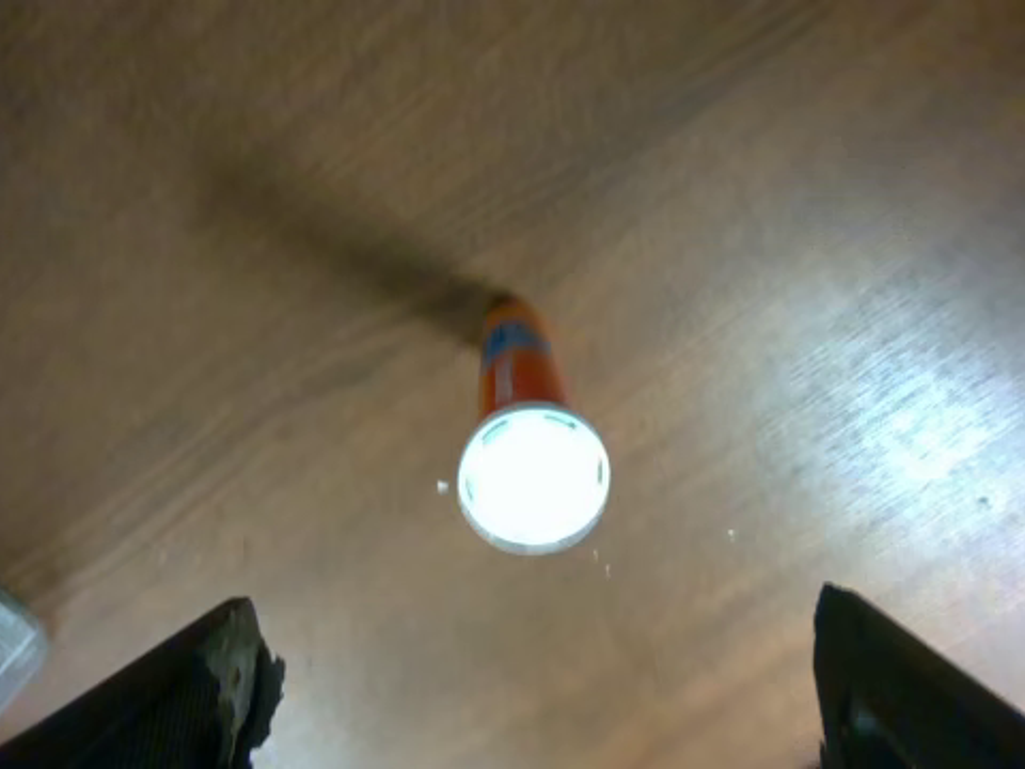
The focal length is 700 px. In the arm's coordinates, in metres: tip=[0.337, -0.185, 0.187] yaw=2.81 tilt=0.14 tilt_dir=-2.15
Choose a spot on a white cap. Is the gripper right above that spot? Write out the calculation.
White cap: at (532, 481)
Where the gripper would land: (502, 458)
Error right in the image ≈ 0.007 m
Error up in the image ≈ -0.006 m
Image right, in the arm's axes = (cos(yaw), sin(yaw)) = (cos(2.81), sin(2.81)) = (-0.946, 0.326)
Image up, in the arm's axes = (-sin(yaw), cos(yaw)) = (-0.326, -0.946)
Move = error right × image right + error up × image up = 0.007 × (-0.946, 0.326) + (-0.006) × (-0.326, -0.946) = (-0.005, 0.008) m
Goal = tip + move = (0.337, -0.185) + (-0.005, 0.008) = (0.332, -0.177) m
Length of the move = √((-0.005)² + 0.008²) = 0.009 m
Lined up (within 0.02 m)? 0.009 < 0.02, so yes
